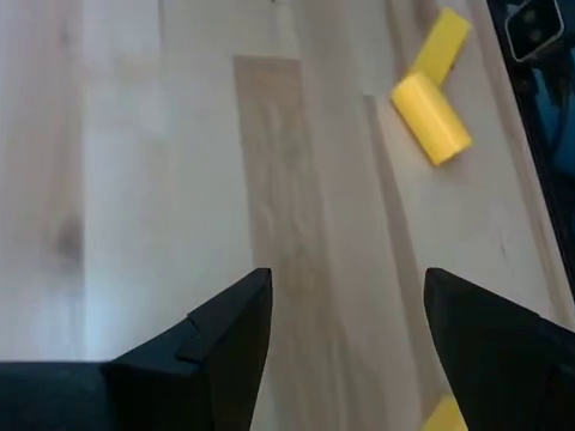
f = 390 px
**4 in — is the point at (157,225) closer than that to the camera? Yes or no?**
No.

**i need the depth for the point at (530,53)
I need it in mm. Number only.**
292

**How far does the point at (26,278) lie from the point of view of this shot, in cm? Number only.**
19.5

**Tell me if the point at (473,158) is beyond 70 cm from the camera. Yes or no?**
No.

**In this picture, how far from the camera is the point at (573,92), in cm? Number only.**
27.7

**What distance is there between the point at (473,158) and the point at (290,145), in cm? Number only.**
14.2

